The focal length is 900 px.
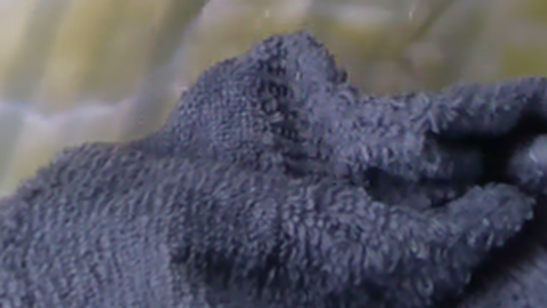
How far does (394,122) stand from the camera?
0.614 feet

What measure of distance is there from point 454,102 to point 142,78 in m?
0.115

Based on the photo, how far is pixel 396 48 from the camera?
263 mm

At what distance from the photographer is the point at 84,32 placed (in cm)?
27.5

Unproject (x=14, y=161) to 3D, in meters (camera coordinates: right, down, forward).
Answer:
(-0.079, 0.002, 0.277)

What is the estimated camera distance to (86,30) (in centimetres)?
27.5

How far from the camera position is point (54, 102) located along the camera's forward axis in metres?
0.275

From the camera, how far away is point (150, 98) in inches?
10.72

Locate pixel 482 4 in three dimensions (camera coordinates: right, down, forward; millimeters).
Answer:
(61, -43, 260)

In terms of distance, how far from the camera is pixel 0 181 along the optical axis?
27.7cm

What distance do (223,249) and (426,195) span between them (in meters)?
0.048

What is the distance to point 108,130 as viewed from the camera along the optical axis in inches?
10.74

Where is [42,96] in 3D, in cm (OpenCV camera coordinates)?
(-7.1, -1.8, 27.6)

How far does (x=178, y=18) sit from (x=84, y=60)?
1.24 inches

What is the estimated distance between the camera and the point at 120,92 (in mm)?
273

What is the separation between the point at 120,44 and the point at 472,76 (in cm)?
10.6
